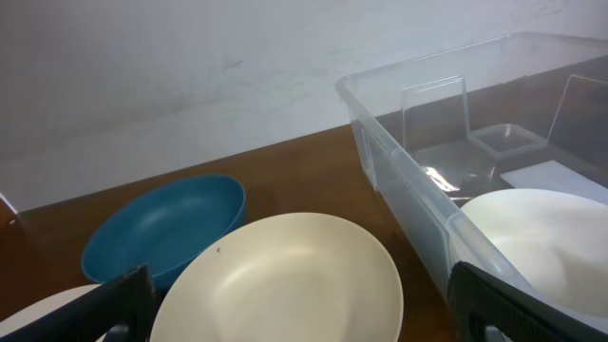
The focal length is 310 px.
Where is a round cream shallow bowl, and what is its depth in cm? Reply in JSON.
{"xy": [294, 281], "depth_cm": 31.3}
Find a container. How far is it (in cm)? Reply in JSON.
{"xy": [480, 115], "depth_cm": 46.5}
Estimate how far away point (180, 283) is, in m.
0.279
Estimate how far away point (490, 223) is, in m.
0.255
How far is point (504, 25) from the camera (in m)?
0.580
